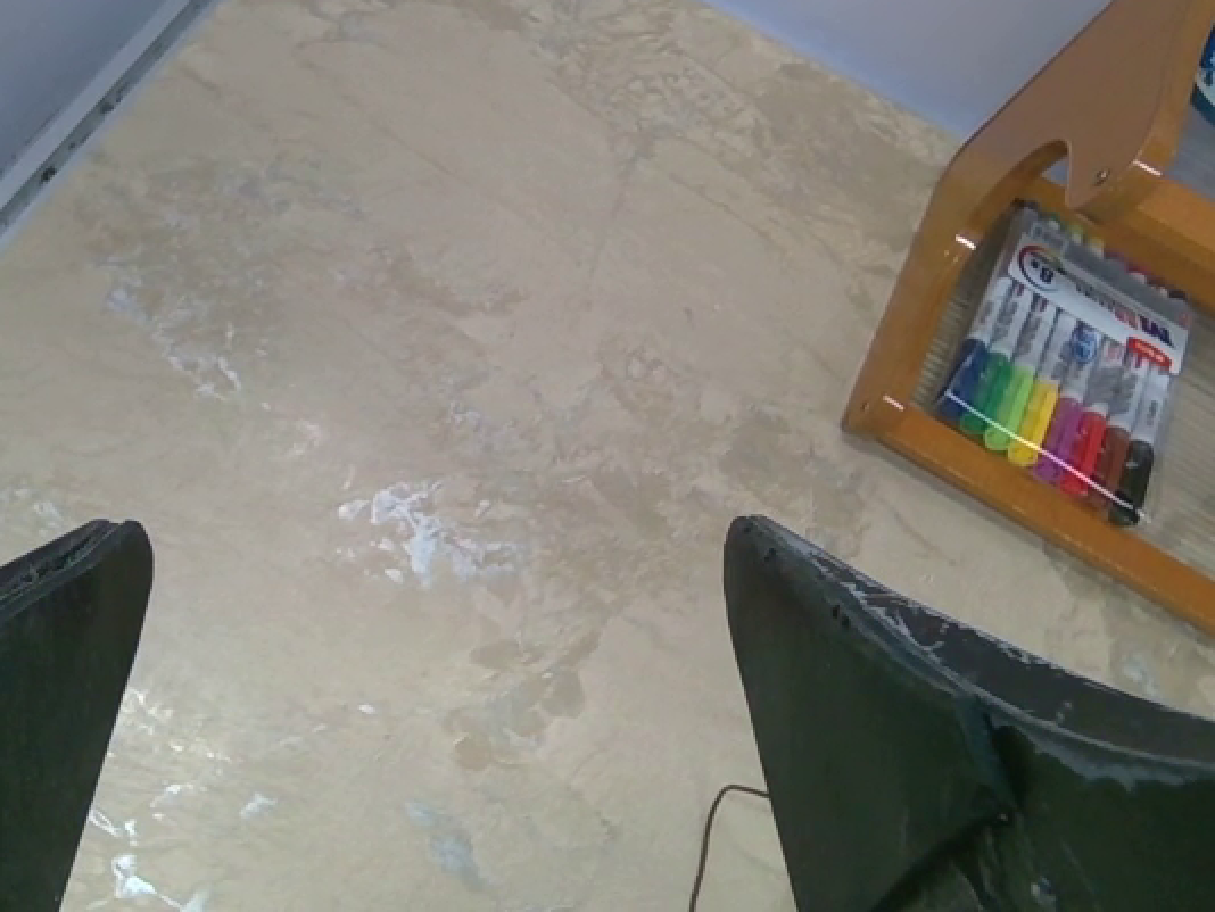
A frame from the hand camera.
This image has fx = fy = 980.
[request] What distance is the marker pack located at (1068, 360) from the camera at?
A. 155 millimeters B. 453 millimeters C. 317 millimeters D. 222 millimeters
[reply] B.
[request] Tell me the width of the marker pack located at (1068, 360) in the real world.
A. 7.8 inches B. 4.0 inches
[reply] B.
